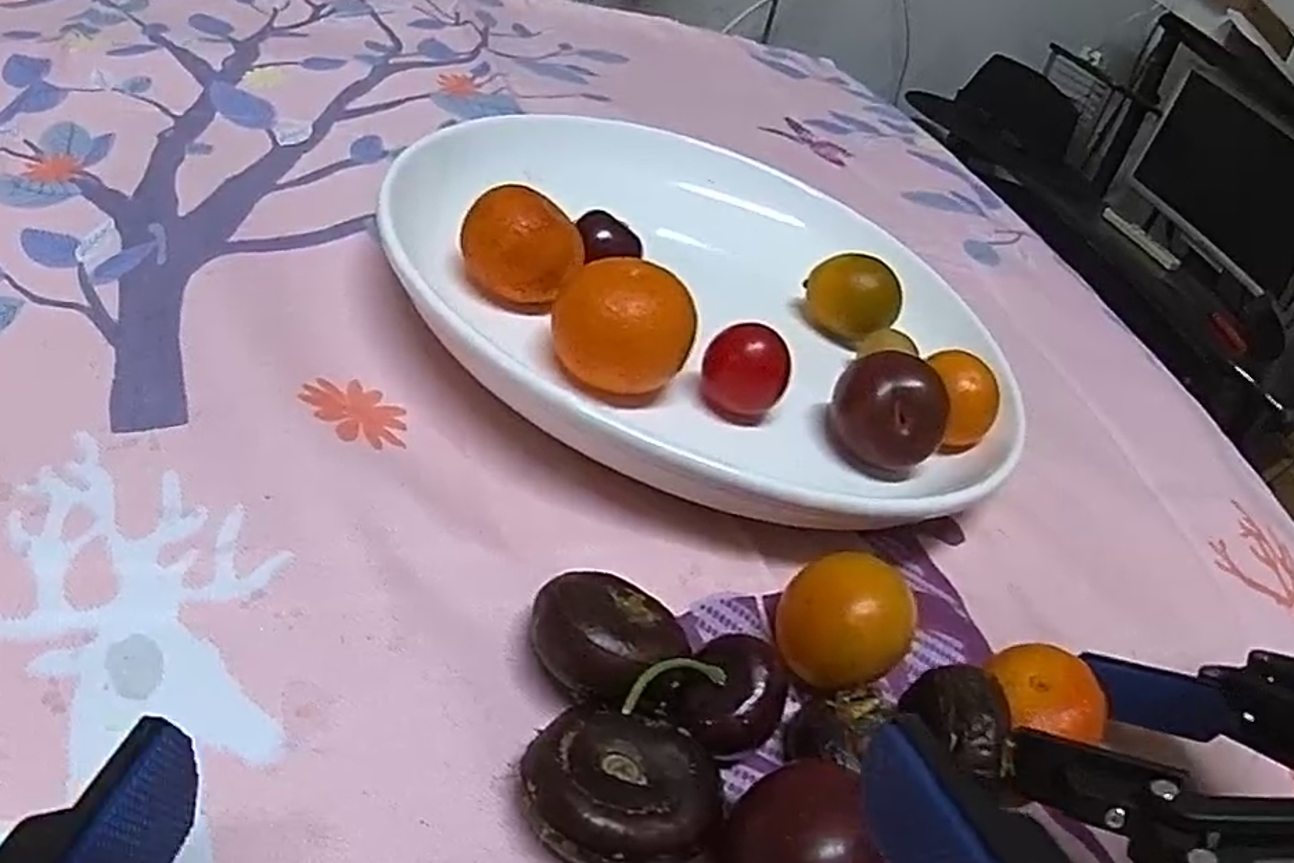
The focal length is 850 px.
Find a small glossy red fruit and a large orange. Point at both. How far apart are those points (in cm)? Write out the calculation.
Small glossy red fruit: at (743, 367), depth ~ 26.0 cm
Large orange: at (626, 323), depth ~ 24.6 cm
Offset across the image ~ 4.0 cm
Depth offset = 26.0 - 24.6 = 1.4 cm
Straight-line distance = sqrt(offset across the image**2 + depth offset**2) = sqrt(4.0**2 + 1.4**2) = 4.2 cm
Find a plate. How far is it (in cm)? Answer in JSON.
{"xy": [743, 230], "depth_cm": 37.8}
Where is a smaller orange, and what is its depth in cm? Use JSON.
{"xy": [973, 392], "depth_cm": 27.3}
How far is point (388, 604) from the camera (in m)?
0.198
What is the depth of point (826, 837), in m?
0.146
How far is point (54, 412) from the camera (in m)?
0.213
